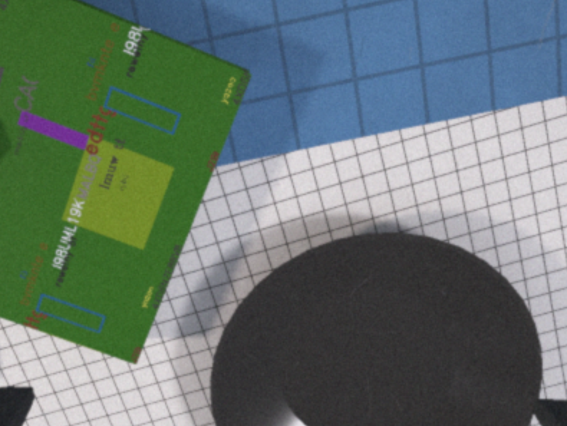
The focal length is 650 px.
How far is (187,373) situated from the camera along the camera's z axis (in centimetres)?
33.4

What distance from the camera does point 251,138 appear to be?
0.990 feet

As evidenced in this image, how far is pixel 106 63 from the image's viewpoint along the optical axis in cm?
26.2

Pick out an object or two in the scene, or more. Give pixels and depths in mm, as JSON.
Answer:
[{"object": "plate", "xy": [376, 377], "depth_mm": 339}, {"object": "book", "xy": [36, 101], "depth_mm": 263}]

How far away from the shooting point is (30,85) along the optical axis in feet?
0.857

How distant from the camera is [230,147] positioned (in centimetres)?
30.2

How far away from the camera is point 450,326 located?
0.333 m

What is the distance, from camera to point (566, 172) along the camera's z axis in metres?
0.321

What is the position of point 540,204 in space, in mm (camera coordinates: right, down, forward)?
(123, -4, 324)

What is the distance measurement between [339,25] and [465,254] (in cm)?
11.8

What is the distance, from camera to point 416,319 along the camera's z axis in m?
0.331

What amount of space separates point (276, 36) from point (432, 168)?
9.6cm

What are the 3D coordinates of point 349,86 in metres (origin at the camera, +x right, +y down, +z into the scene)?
(0.029, -0.057, 0.299)
